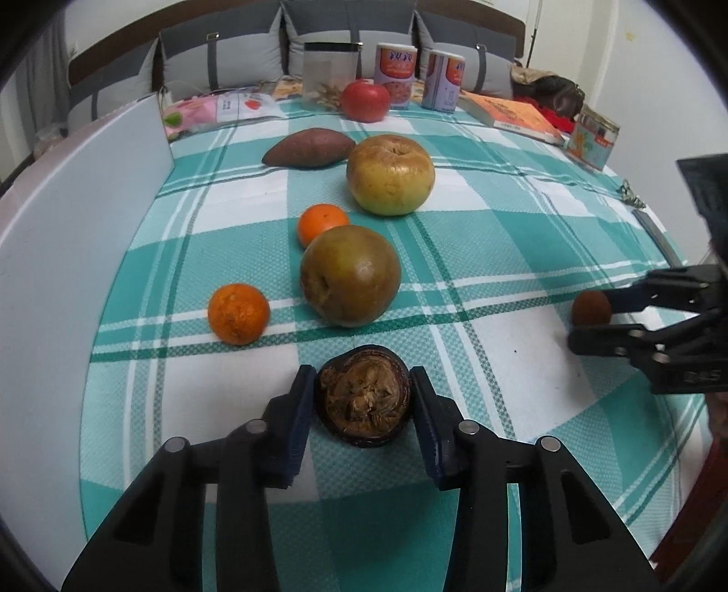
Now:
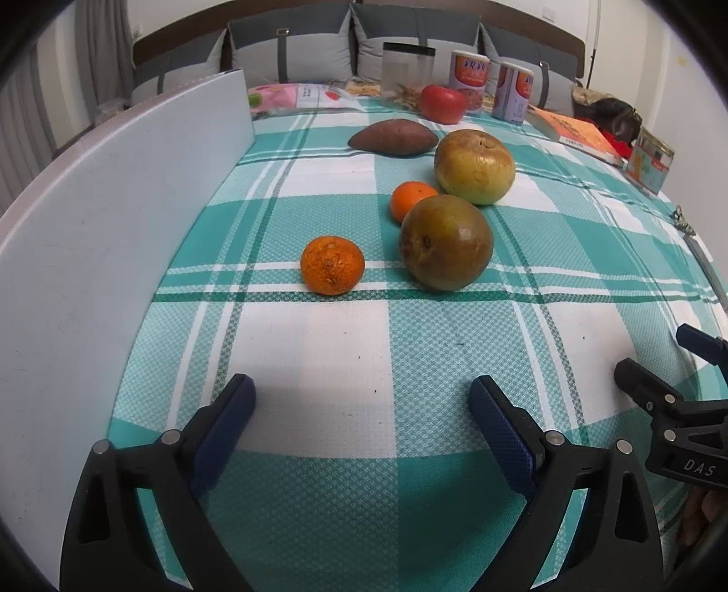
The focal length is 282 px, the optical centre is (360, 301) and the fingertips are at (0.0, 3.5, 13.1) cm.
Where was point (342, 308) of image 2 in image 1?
[253, 356]
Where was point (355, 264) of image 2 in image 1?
[258, 314]
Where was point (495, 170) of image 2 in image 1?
[409, 178]
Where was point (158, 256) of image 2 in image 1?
[85, 316]
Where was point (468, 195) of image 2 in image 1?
[383, 209]
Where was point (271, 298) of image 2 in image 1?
[189, 351]
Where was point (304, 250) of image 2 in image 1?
[209, 303]
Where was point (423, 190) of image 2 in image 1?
[329, 214]
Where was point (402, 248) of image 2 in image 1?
[303, 288]
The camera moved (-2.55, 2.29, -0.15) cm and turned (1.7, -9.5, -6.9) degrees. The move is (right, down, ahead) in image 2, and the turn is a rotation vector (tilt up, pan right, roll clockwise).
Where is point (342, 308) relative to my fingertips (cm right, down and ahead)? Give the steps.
Match in image 1: (253, 356)
Lens distortion: too large to triangulate
Depth by eye ≈ 14.1 cm
Right of the camera = (x - centre x) × depth / focal length = (342 - 360) × 14.1 / 282 = -0.9 cm
Down from the camera = (y - centre y) × depth / focal length = (308 - 301) × 14.1 / 282 = 0.4 cm
Offset = (right, down, depth) - fingertips = (-0.9, 0.4, 14.1) - (0.0, 3.5, 13.1) = (-0.9, -3.1, 1.0) cm
Between the fingers? no
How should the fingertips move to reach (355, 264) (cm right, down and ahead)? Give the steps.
Match in image 1: (258, 314)
Lens distortion: too large to triangulate
Depth by eye ≈ 13.5 cm
Right of the camera = (x - centre x) × depth / focal length = (355 - 360) × 13.5 / 282 = -0.2 cm
Down from the camera = (y - centre y) × depth / focal length = (264 - 301) × 13.5 / 282 = -1.8 cm
Offset = (right, down, depth) - fingertips = (-0.2, -1.8, 13.5) - (0.0, 3.5, 13.1) = (-0.2, -5.3, 0.4) cm
Between the fingers? no
